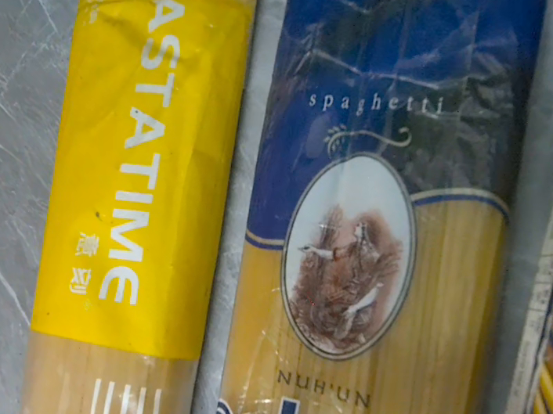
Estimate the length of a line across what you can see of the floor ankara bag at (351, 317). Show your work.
Physical size ~ 7.6 cm
Endpoints: (235, 298), (491, 342)
Size in pixels = sqrt((491 - 235)**2 + (342 - 298)**2) = 260 px
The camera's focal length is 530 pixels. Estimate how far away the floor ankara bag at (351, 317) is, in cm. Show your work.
Depth = focal length * physical size / size in pixels = 530 * 7.6 / 260 = 15.5 cm
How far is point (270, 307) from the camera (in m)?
0.16
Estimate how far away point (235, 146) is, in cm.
21.1
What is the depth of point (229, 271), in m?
0.21
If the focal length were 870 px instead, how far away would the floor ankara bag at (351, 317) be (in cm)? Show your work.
Depth = focal length * physical size / size in pixels = 870 * 7.6 / 260 = 25.4 cm
